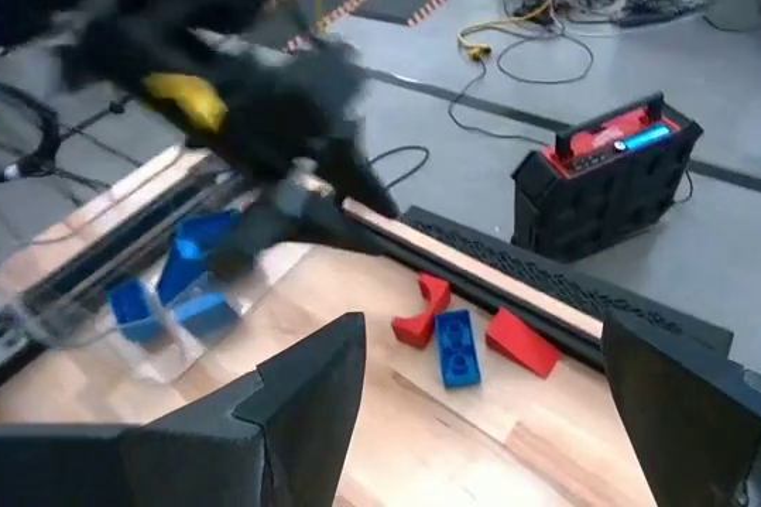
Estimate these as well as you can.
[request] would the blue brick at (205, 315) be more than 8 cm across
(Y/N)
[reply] N
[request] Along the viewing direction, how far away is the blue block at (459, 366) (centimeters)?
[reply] I'd say 39.0 cm.
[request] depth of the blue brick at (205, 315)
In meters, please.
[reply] That's 0.431 m.
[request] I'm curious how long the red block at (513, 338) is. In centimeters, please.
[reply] It's 6.7 cm long.
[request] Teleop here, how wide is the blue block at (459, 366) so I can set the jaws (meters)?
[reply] Just about 0.031 m.
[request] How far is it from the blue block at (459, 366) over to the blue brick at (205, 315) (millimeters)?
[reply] About 246 mm apart.
